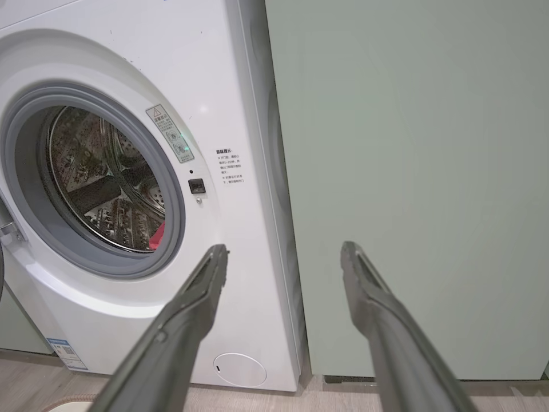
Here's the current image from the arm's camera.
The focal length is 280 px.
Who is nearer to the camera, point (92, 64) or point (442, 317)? point (92, 64)
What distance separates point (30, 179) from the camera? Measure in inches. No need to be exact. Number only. 20
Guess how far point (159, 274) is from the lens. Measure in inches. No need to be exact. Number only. 20
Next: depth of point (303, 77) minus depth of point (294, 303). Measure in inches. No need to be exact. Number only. -7
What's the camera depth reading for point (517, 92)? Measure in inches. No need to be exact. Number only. 12
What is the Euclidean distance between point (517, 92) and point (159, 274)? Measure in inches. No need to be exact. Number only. 23
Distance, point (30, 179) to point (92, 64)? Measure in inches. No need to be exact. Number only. 11
